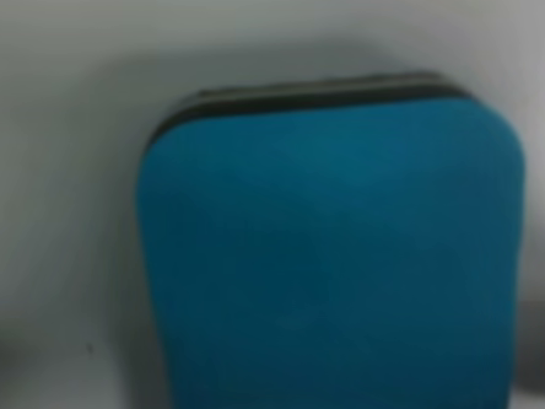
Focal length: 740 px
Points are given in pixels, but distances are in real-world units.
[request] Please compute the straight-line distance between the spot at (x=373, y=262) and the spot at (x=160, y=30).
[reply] roughly 1.7 inches
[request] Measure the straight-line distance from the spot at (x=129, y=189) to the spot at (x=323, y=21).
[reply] roughly 1.4 inches
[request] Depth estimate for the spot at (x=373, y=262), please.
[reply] roughly 3.9 inches
